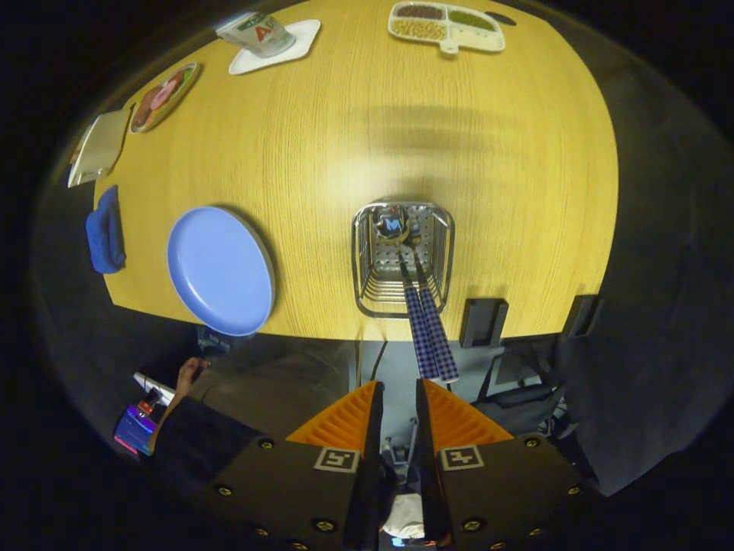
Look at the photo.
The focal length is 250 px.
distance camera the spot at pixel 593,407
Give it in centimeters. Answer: ~43.2cm
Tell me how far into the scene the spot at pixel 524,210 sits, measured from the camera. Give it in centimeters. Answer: ~25.0cm
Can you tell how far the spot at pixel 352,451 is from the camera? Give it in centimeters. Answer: ~6.5cm
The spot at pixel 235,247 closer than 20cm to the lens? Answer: nope
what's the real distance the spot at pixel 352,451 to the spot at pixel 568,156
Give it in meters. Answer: ~0.385m
